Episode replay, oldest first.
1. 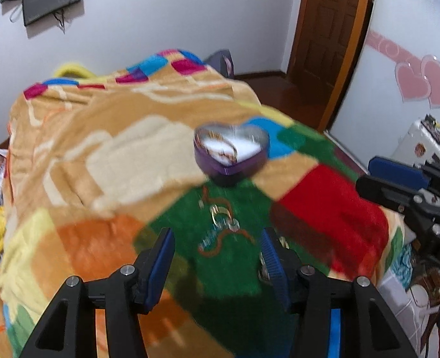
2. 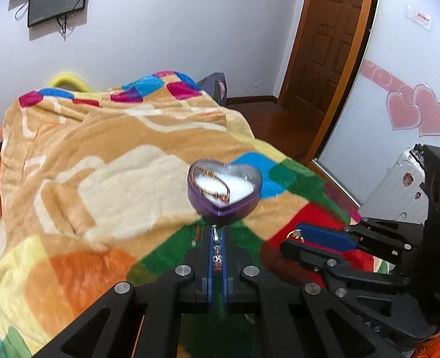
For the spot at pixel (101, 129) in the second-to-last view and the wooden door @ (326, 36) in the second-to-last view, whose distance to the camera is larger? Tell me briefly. Looks like the wooden door @ (326, 36) in the second-to-last view.
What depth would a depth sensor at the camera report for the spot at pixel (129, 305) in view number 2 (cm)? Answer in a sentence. I'd say 5.7 cm.
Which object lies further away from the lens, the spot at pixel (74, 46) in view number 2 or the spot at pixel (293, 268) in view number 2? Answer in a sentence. The spot at pixel (74, 46) in view number 2 is more distant.
